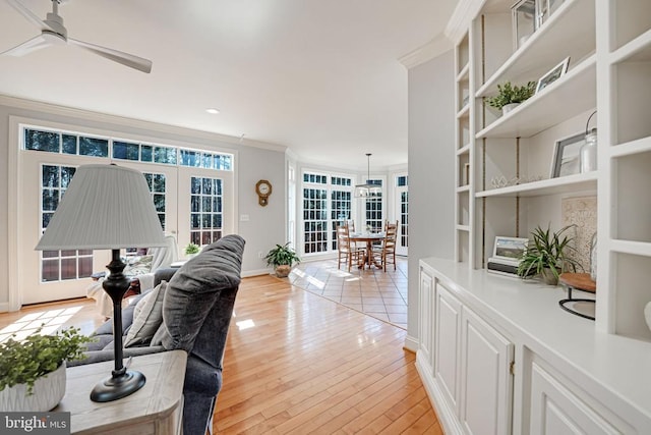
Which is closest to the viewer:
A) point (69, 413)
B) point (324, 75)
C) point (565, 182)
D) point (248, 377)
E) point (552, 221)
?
point (69, 413)

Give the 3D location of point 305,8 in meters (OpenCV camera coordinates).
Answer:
(-0.13, -1.41, 1.80)

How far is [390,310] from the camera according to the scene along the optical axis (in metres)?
3.40

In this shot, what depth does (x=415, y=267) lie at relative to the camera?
2.39 meters

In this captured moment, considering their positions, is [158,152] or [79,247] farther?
[158,152]

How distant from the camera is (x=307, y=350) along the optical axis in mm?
2406

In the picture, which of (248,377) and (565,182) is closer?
(565,182)

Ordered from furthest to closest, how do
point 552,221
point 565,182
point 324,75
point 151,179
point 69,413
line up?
point 151,179 > point 324,75 > point 552,221 > point 565,182 > point 69,413

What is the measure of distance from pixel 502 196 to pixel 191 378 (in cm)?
201

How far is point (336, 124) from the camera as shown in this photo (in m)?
4.22

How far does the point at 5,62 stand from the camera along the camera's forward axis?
2.49m

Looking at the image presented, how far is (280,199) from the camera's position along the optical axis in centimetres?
558

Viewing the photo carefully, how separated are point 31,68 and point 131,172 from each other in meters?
3.09

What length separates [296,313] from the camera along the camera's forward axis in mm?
3311

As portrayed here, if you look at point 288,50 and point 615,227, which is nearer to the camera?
point 615,227

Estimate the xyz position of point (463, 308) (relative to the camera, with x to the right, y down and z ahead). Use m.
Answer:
(0.69, 0.45, 1.33)

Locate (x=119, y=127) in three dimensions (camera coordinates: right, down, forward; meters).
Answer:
(-3.04, -1.32, 3.91)

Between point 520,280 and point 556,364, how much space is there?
843mm

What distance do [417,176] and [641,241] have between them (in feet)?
5.31

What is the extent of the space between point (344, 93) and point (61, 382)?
317 cm

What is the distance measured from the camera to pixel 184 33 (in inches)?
80.7

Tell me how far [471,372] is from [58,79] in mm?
4386

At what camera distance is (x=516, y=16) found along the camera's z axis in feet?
5.20
